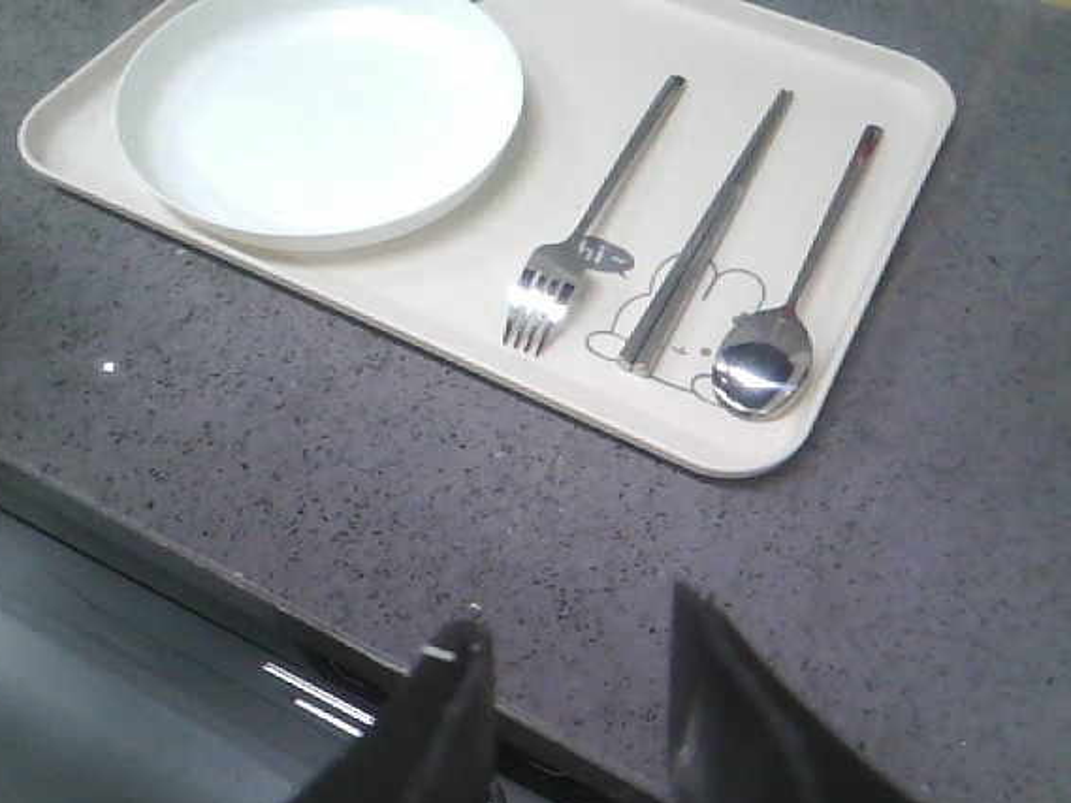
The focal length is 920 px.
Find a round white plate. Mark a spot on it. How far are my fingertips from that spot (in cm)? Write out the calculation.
Where the fingertips would meet: at (592, 683), depth ≈ 11.7 cm
Round white plate: at (296, 123), depth ≈ 43.6 cm
Forward = object depth − fingertip depth = 43.6 − 11.7 = 31.9 cm
Right of the fingertips ≈ -13.0 cm
Down from the fingertips ≈ -17.5 cm
Straight-line distance = √(forward² + right² + down²) = √(31.9² + (-13.0)² + (-17.5)²) = 38.6 cm
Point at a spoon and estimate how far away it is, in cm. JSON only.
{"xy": [765, 356], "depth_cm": 36.5}
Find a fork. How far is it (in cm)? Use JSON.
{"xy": [543, 292], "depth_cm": 38.1}
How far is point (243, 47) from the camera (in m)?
0.463
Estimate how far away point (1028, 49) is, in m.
0.486
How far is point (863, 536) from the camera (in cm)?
33.8
